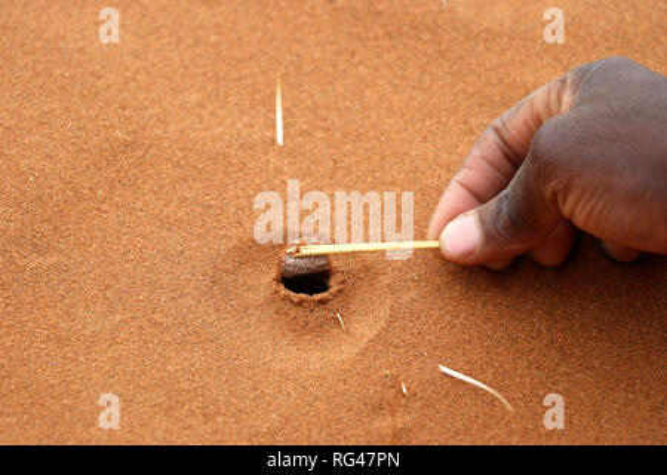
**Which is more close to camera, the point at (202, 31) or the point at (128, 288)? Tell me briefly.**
That's the point at (128, 288).

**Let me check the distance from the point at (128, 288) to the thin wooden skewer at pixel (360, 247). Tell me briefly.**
9.0cm or so.

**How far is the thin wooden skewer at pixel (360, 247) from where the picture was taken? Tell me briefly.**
35.2cm, roughly.

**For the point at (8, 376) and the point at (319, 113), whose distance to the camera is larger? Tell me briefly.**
Farther: the point at (319, 113)

